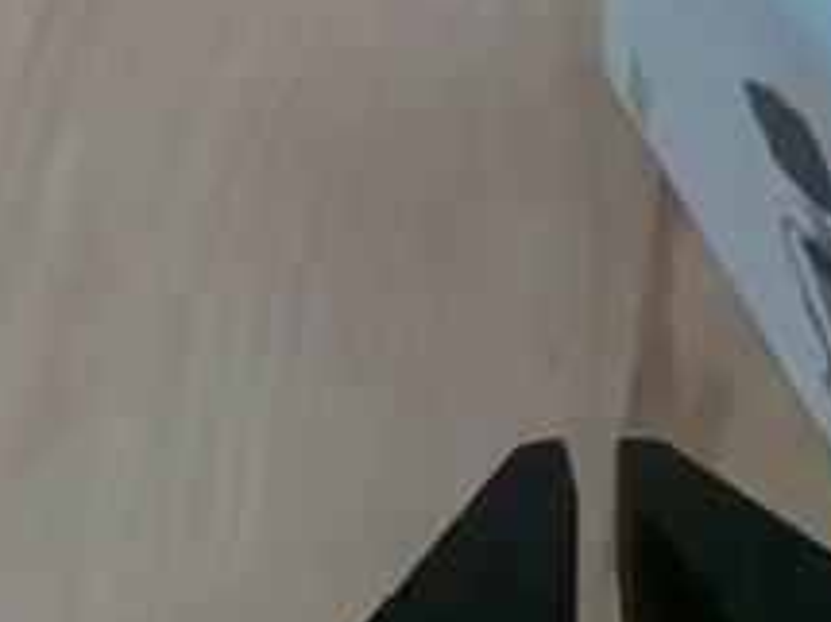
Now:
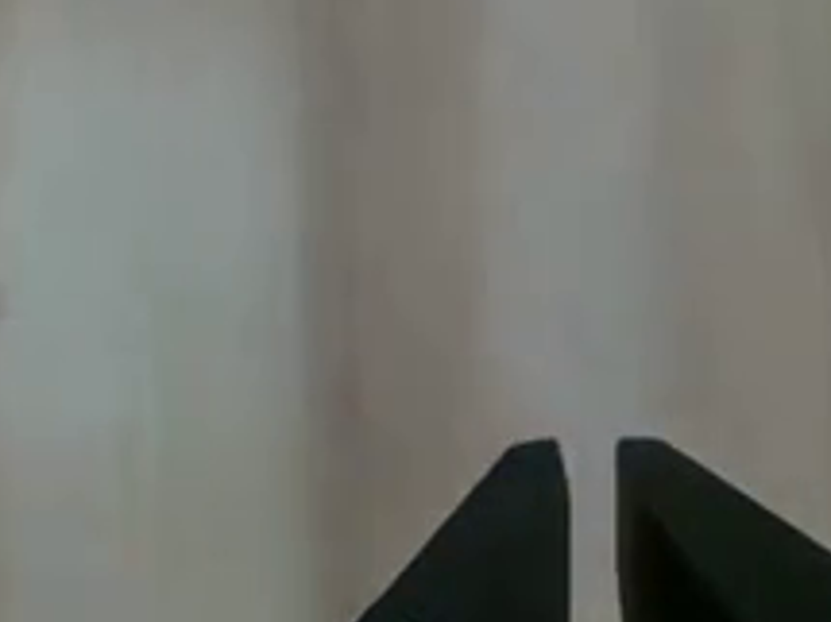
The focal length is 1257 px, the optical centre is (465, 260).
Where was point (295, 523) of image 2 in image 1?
out of view
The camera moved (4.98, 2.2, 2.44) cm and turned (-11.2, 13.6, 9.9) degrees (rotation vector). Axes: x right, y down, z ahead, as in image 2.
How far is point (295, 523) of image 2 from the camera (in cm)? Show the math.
Same point in image 1: out of view, so can't triangulate
Depth by eye ≈ 14.9 cm
